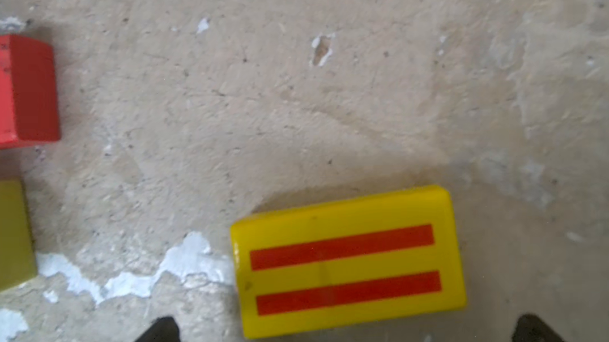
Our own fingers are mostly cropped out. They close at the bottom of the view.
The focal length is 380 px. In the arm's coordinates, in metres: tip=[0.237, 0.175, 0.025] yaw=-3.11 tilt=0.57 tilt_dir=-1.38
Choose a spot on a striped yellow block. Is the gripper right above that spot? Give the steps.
Striped yellow block: pixel (346, 261)
Going straight down, the gripper lands at: (341, 335)
Error right in the picture ≈ 0.002 m
Error up in the picture ≈ 0.018 m
Picture right, in the arm's axes = (cos(yaw), sin(yaw)) = (cos(-3.11), sin(-3.11)) = (-1.000, -0.032)
Picture up, in the arm's axes = (-sin(yaw), cos(yaw)) = (0.032, -1.000)
Move = error right × picture right + error up × picture up = 0.002 × (-1.000, -0.032) + 0.018 × (0.032, -1.000) = (-0.001, -0.018) m
Target = tip + move = (0.237, 0.175) + (-0.001, -0.018) = (0.236, 0.157) m
Distance to move = √((-0.001)² + (-0.018)²) = 0.018 m
Lined up (within 0.02 m)? 0.018 < 0.02, so yes
